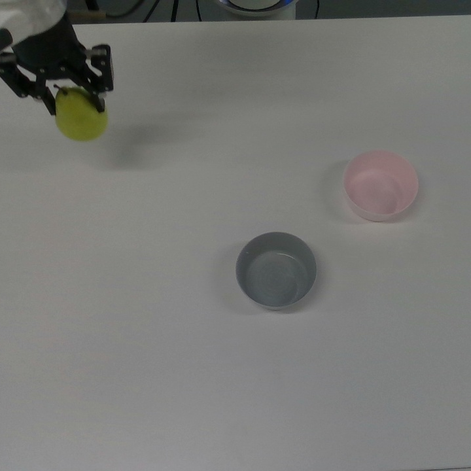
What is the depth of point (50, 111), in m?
0.800
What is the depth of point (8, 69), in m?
0.724
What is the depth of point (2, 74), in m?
0.727
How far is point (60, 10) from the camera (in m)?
0.643
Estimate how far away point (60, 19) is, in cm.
66.5
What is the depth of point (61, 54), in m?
0.685
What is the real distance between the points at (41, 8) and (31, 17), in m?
0.014
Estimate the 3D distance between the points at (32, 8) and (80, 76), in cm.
13.9
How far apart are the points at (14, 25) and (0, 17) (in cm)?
1.5
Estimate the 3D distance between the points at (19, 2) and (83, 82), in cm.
15.7
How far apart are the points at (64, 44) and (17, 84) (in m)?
0.110
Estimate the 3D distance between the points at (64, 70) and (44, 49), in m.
0.057
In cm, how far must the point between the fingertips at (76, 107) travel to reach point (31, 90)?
6.5
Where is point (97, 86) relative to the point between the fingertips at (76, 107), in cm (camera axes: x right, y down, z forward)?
4.5, -1.9, -4.4
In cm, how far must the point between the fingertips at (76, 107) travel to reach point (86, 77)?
7.5
